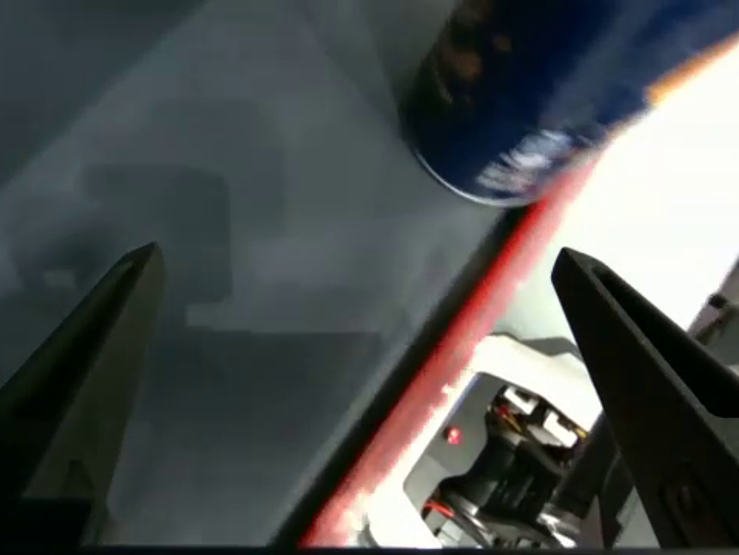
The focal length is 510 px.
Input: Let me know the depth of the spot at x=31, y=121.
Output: 0.163 m
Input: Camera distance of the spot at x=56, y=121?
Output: 0.164 m
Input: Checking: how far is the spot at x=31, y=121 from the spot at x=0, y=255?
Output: 0.048 m
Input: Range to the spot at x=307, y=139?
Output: 0.181 m
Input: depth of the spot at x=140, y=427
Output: 0.148 m
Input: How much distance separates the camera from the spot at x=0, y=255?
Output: 0.151 m
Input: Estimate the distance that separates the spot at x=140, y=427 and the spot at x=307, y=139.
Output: 0.112 m
